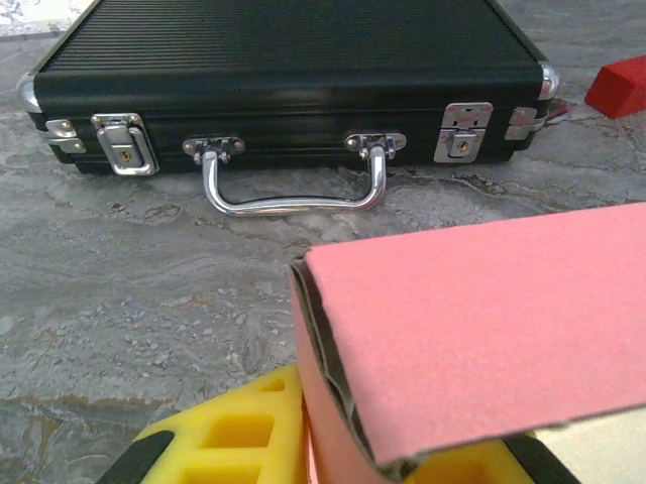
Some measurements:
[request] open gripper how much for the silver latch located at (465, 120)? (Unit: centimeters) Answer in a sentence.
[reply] My estimate is 2.7cm.
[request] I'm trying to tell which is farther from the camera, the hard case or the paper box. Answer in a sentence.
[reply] The hard case is further.
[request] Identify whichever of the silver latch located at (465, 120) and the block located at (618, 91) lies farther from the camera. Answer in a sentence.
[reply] It would be the block.
